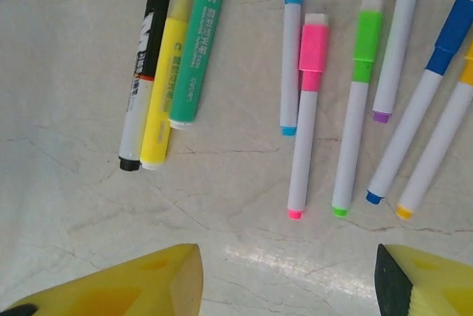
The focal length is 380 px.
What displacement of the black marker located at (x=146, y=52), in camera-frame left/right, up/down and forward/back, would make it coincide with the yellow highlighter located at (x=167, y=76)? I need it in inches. Right: 0.5 inches, then down: 0.6 inches, then back: 0.1 inches
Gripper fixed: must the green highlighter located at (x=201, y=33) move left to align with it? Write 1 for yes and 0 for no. 0
